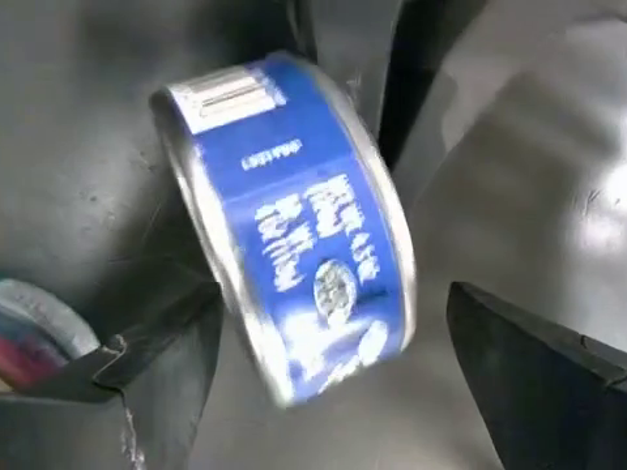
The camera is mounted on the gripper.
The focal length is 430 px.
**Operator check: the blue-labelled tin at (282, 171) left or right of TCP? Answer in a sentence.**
In this image, the blue-labelled tin at (282, 171) sits on the gripper's left.

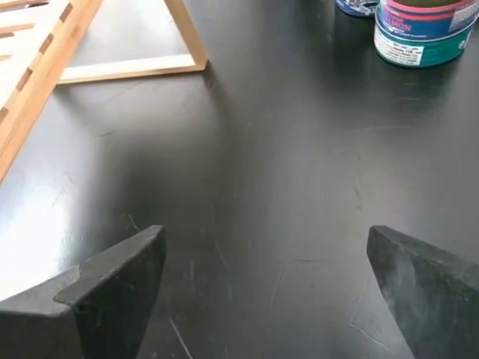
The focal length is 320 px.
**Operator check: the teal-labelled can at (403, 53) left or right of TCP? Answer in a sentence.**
In this image, the teal-labelled can at (403, 53) sits on the gripper's right.

